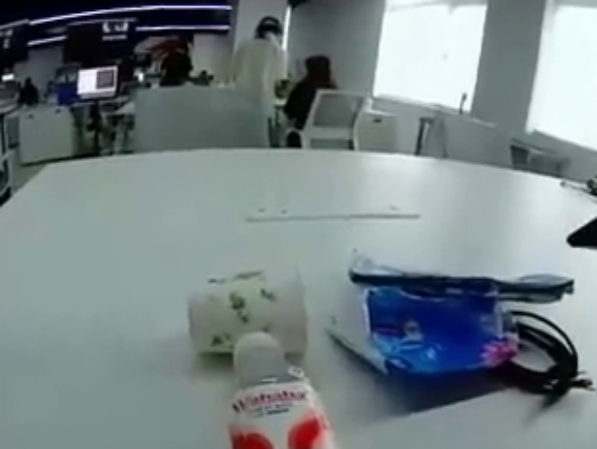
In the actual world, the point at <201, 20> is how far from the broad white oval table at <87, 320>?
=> About 6.514m, straight-line.
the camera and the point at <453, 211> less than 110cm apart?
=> yes
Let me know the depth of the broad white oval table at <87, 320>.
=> Maybe 0.325m.
